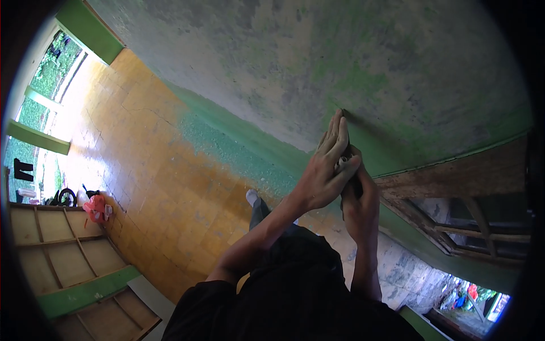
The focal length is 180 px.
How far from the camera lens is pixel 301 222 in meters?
1.348

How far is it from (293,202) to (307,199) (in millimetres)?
26

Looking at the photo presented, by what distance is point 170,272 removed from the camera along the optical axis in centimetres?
134.6

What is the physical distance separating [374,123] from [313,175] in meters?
0.140

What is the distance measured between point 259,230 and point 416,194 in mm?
419

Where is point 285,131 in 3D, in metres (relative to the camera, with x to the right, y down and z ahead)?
(0.042, -0.133, 0.570)

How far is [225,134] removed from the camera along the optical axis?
1.558m

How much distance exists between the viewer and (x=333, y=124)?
0.284 metres

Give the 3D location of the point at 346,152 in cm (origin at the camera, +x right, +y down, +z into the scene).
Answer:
(12.1, -3.1, 26.7)

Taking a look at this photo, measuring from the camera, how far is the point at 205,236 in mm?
1443

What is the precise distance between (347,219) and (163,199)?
5.737ft

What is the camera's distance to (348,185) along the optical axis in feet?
0.841

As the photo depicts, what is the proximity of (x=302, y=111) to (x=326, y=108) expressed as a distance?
0.081 m

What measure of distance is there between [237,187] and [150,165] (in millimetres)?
992

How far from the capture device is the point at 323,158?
26.0cm

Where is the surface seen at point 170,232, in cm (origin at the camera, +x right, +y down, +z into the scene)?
(-100.8, 59.9, 143.9)

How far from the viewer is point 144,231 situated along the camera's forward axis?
1.421 metres

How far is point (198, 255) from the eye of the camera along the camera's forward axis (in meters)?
1.413
